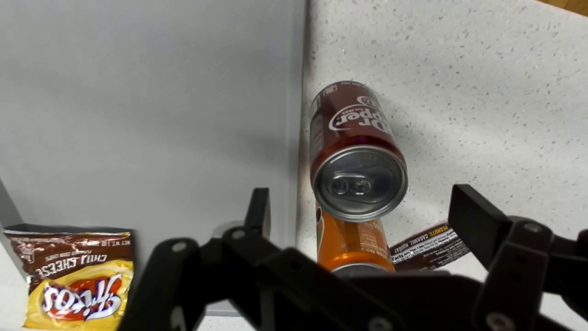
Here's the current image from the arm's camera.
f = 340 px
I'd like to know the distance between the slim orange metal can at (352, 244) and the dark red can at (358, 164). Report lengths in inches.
3.2
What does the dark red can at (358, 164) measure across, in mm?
51
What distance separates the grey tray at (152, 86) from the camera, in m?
0.268
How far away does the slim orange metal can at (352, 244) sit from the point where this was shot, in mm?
239
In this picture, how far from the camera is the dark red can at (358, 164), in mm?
181
